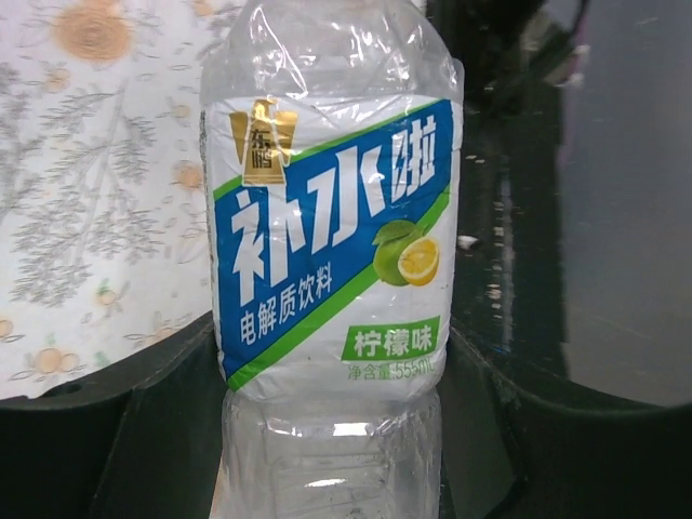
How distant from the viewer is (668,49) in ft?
1.545

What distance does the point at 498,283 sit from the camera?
32.3 centimetres

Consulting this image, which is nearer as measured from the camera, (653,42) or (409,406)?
(409,406)

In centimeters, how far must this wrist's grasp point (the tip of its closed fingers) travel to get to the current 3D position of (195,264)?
14.1

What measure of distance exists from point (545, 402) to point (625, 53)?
1.731 ft

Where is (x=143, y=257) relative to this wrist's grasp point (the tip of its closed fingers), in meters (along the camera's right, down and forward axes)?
(-0.114, -0.021, 0.103)

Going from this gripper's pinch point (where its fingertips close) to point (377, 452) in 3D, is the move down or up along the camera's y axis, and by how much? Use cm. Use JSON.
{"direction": "down", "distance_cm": 2.9}

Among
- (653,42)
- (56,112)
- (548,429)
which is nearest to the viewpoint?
(548,429)

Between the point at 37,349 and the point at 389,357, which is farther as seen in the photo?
the point at 37,349

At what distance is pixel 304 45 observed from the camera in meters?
0.091

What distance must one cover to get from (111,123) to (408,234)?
0.817 ft

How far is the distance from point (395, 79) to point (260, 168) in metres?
0.035

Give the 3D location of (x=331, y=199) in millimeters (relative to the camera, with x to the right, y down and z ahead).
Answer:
(-1, -14, 92)

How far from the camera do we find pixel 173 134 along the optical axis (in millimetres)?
278

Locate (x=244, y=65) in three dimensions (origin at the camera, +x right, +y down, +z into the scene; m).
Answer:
(-0.020, -0.043, 0.091)

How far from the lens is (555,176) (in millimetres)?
368

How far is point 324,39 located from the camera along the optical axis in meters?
0.092

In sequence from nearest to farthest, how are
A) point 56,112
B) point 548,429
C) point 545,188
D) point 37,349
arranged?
point 548,429
point 37,349
point 56,112
point 545,188

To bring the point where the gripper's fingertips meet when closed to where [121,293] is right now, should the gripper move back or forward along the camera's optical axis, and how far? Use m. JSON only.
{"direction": "forward", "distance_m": 0.094}

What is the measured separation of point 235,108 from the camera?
0.295 feet

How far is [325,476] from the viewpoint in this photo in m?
0.106

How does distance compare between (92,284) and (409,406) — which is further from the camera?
(92,284)

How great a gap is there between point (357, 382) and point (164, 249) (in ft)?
0.638

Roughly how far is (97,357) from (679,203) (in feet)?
1.670

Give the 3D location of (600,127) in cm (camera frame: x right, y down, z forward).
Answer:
(25.3, -13.1, 40.3)

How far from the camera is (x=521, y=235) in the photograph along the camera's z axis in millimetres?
338

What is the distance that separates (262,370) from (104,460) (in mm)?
41
